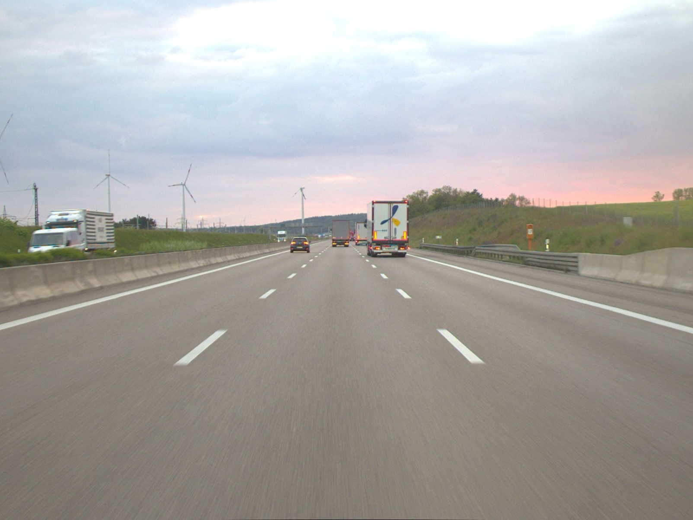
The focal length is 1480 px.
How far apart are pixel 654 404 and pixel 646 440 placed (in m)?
2.37

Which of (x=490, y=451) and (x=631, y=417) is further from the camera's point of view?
(x=631, y=417)

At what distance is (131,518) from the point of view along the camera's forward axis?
306 inches

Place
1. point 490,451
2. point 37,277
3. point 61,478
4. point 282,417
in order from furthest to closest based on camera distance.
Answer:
point 37,277 > point 282,417 > point 490,451 > point 61,478

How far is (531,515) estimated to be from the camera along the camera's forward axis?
25.9 feet

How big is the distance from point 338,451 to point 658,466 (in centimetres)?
215

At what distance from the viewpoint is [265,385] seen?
1446 centimetres

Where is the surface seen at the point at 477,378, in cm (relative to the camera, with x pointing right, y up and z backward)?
(136, -121, -1533)

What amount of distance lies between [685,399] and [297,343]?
7.47 meters

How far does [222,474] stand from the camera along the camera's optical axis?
361 inches

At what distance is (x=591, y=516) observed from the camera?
26.0ft

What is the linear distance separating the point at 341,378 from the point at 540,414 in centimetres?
328

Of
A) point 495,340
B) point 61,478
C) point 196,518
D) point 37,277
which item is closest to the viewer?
point 196,518

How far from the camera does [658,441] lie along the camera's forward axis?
1078cm

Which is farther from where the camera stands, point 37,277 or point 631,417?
point 37,277

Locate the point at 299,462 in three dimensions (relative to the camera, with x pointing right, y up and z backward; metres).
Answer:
(-0.31, -1.30, -9.64)

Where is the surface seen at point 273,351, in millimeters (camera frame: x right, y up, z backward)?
(-909, -1131, -18482)

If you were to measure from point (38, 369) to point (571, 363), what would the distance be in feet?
19.7

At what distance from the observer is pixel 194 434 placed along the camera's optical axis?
1099 cm

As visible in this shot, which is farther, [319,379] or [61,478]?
[319,379]

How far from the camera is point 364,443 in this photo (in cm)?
1053

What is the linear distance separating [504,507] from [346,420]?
3.77 meters

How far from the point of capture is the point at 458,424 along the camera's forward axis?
38.0 ft
